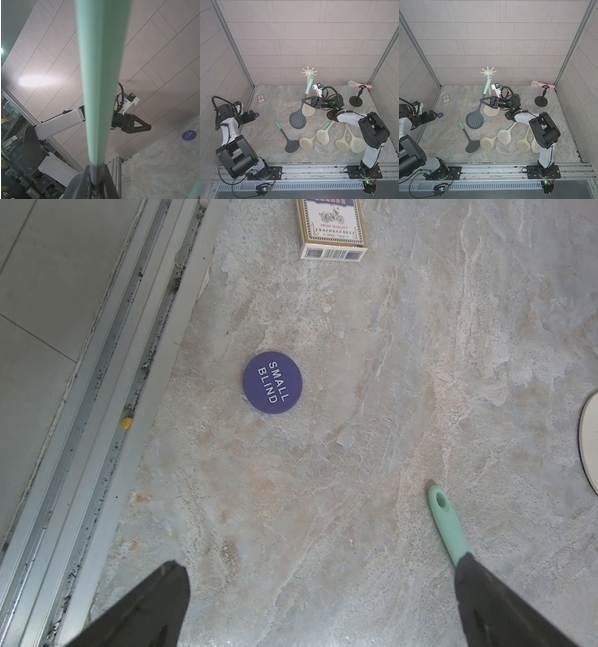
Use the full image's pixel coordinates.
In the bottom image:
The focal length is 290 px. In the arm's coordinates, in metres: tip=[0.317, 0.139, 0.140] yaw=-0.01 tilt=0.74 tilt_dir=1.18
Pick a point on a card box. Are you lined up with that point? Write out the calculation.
Card box: at (327, 200)
Spot straight below the gripper: (268, 516)
Error right in the picture ≈ 0.041 m
Error up in the picture ≈ 0.249 m
Picture right, in the arm's axes = (cos(yaw), sin(yaw)) = (cos(-0.01), sin(-0.01)) = (1.000, -0.010)
Picture up, in the arm's axes = (-sin(yaw), cos(yaw)) = (0.010, 1.000)
Move = error right × picture right + error up × picture up = 0.041 × (1.000, -0.010) + 0.249 × (0.010, 1.000) = (0.043, 0.249) m
Target = tip + move = (0.317, 0.139) + (0.043, 0.249) = (0.360, 0.388) m
Distance to move = √(0.043² + 0.249²) = 0.253 m
Lined up (within 0.02 m)? 0.253 ≥ 0.02, so no
